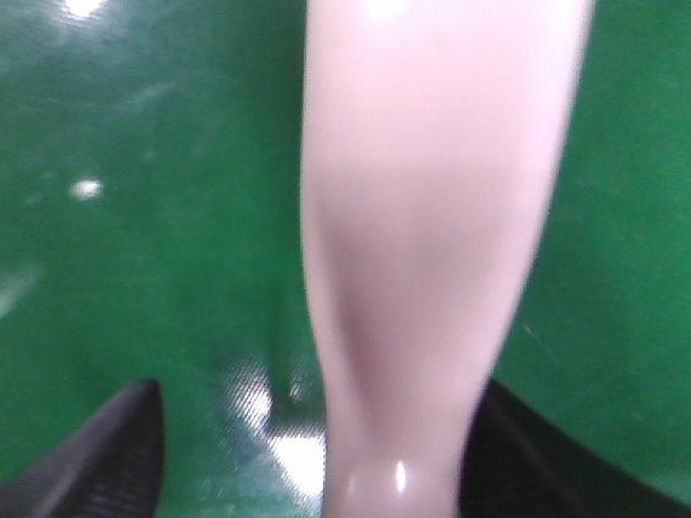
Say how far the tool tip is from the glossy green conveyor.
0.078 metres
